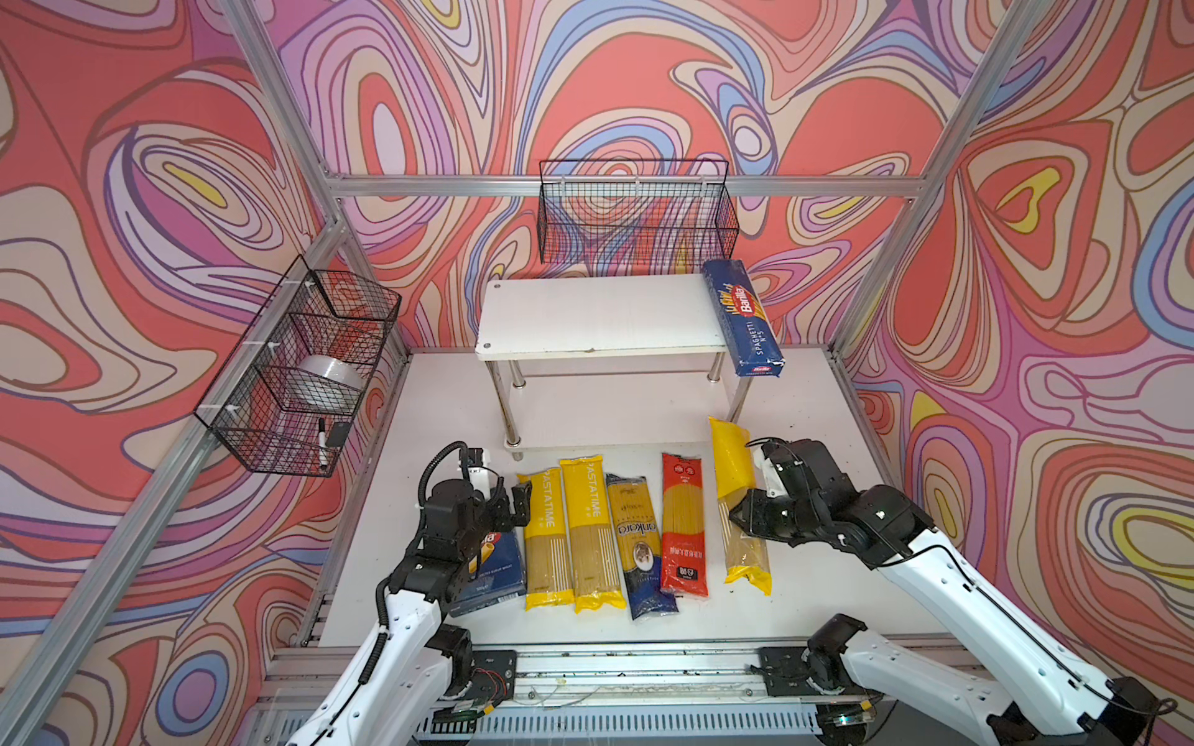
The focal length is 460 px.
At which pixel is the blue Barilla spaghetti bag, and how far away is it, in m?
(758, 356), 0.692 m
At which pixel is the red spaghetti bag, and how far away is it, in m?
(684, 552), 0.854 m
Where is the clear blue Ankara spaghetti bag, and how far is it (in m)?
(650, 587), 0.818 m
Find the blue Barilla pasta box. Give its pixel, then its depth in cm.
(498, 571), 79.2 cm
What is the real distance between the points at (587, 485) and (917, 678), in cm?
59.5
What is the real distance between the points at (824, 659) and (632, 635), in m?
0.301
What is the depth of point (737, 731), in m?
0.705
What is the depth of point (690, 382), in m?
1.079
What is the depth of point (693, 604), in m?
0.824
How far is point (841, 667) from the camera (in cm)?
64.1
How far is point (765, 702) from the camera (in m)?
0.739
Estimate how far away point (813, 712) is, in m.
0.725
